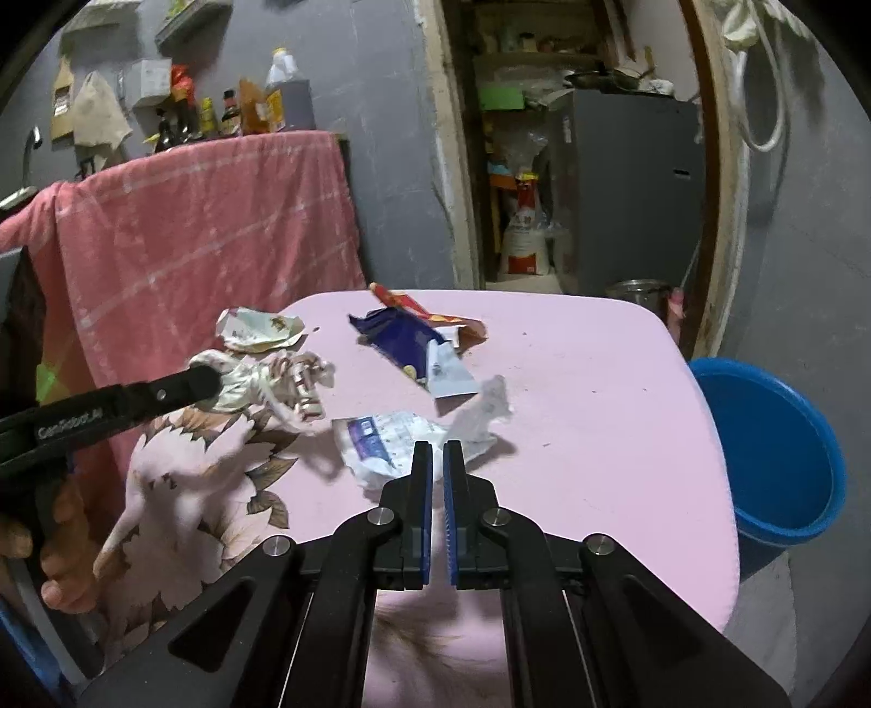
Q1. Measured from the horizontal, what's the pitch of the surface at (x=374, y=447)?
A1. 11°

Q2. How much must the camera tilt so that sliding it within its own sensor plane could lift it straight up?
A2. 32°

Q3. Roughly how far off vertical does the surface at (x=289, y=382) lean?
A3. 24°

